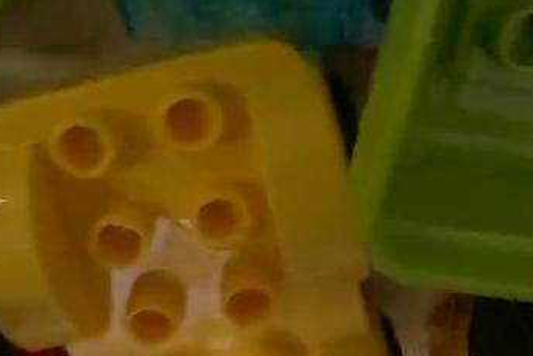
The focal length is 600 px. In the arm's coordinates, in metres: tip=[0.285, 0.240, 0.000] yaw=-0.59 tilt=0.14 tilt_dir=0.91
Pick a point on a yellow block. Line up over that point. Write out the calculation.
Yellow block: at (187, 231)
Going straight down, the gripper lands at: (239, 318)
Error right in the picture ≈ -0.008 m
Error up in the picture ≈ 0.020 m
Picture right, in the arm's axes = (cos(yaw), sin(yaw)) = (cos(-0.59), sin(-0.59)) = (0.831, -0.556)
Picture up, in the arm's axes = (-sin(yaw), cos(yaw)) = (0.556, 0.831)
Move = error right · picture right + error up · picture up = -0.008 · (0.831, -0.556) + 0.020 · (0.556, 0.831) = (0.004, 0.021) m
Target = tip + move = (0.285, 0.240) + (0.004, 0.021) = (0.289, 0.261) m
Length of the move = √(0.004² + 0.021²) = 0.021 m
Lined up before the move (within 0.02 m)? 0.021 ≥ 0.02, so no
